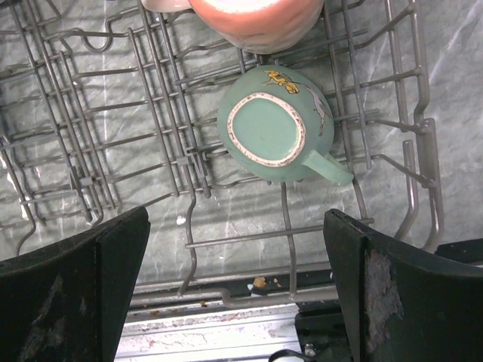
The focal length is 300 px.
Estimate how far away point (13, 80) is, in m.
0.282
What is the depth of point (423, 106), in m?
0.150
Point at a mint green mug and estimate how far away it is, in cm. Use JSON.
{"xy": [275, 120], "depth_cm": 18.1}
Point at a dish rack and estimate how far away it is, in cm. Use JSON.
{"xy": [87, 181], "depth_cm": 29.4}
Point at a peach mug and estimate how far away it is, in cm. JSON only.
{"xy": [262, 26], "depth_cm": 15.4}
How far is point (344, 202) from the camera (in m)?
0.264
